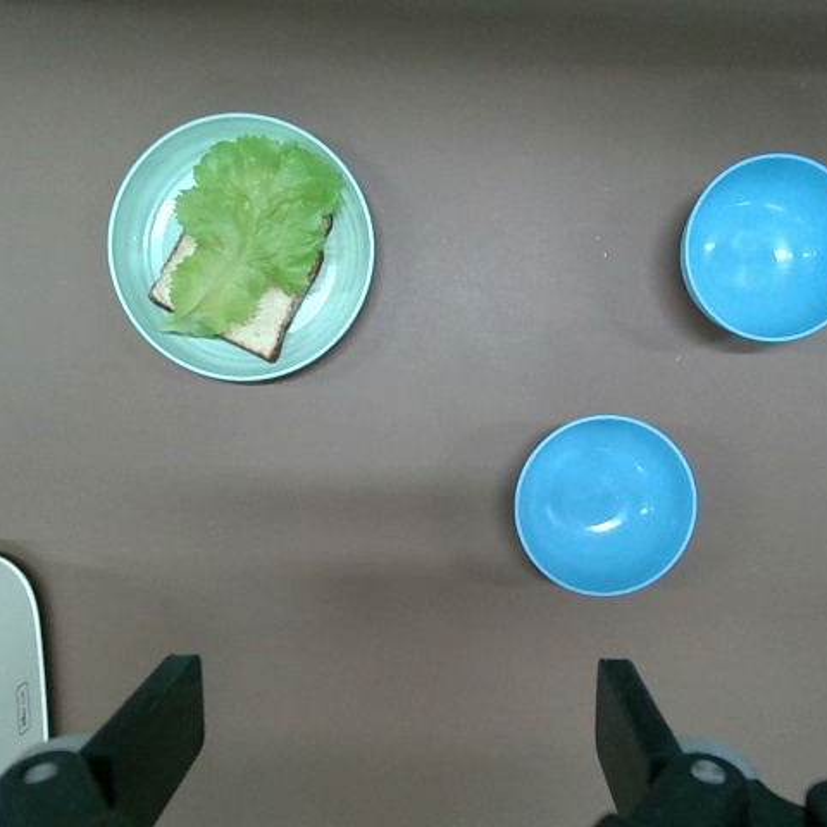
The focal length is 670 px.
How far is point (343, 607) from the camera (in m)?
0.55
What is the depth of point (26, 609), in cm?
52.0
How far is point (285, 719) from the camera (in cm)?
55.0
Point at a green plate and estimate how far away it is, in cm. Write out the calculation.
Position in the image: (147, 231)
Endpoints: (145, 152), (335, 342)
Size in the image = √((335 - 145)² + (342 - 152)²) = 269 px
Actual size ≈ 20.1 cm
Depth = focal length · actual size / size in the image = 670 · 20.1 / 269 = 50.1 cm
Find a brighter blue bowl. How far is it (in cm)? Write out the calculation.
Position in the image: (774, 248)
Endpoints: (745, 337), (805, 157)
Size in the image = √((805 - 745)² + (337 - 157)²) = 190 px
Actual size ≈ 13.2 cm
Depth = focal length · actual size / size in the image = 670 · 13.2 / 190 = 46.5 cm
